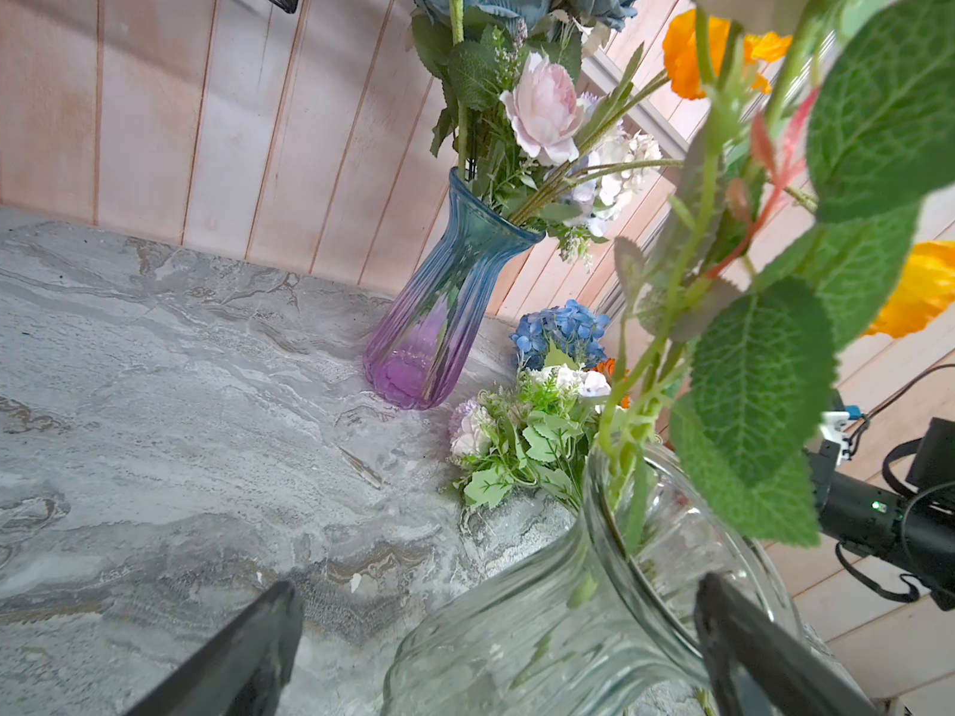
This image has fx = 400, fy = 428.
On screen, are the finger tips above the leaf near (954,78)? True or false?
false

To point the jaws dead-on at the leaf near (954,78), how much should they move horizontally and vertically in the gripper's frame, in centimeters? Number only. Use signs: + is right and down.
[6.6, -9.7]

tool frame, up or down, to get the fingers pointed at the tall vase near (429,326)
down

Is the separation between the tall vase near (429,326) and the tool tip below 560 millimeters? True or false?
true

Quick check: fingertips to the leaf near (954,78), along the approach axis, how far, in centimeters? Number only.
0.8

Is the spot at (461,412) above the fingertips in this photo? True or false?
true

